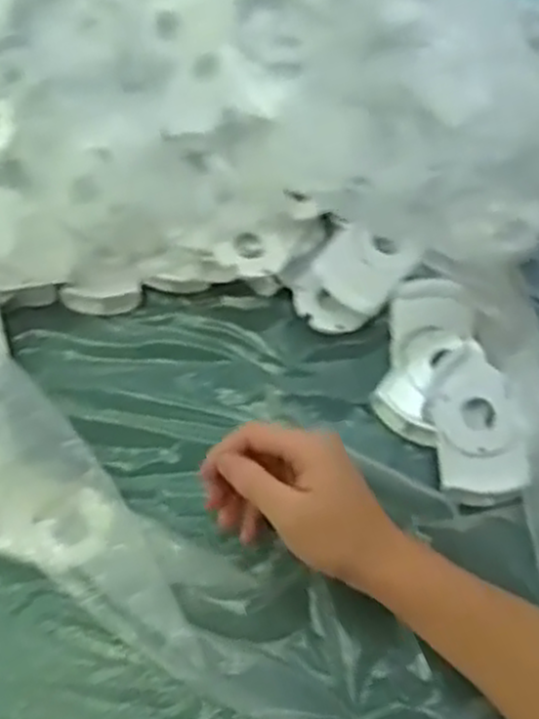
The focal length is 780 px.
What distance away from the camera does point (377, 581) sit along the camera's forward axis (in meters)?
0.444

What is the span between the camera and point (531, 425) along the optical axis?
52.1 centimetres

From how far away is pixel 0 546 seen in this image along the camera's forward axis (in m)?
0.507

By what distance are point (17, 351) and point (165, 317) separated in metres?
0.119

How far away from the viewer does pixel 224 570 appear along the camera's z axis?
0.498 meters

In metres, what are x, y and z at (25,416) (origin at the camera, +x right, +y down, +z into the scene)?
(-0.168, 0.040, 0.537)

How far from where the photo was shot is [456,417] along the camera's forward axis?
0.522 meters

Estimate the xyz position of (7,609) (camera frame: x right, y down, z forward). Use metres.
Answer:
(-0.172, 0.164, 0.507)

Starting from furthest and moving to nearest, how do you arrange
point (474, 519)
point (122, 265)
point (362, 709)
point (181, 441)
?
point (122, 265) → point (181, 441) → point (474, 519) → point (362, 709)

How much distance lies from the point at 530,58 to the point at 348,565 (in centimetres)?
37.4

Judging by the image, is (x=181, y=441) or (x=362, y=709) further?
(x=181, y=441)

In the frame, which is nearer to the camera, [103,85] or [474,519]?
[474,519]

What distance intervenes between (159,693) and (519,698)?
20.9 cm

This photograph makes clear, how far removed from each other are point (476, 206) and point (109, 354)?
0.294m

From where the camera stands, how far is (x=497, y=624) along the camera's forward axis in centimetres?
43.0

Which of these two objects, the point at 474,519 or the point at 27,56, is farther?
the point at 27,56

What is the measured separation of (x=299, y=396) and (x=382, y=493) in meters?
0.095

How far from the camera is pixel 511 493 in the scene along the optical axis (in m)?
0.495

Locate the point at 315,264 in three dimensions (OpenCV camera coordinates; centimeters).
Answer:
(3.4, -7.0, 58.4)

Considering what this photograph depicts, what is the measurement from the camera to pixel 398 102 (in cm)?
57.9

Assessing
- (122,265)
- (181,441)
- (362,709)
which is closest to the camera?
(362,709)

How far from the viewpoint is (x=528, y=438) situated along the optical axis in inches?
20.39

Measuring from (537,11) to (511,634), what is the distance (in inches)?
21.91
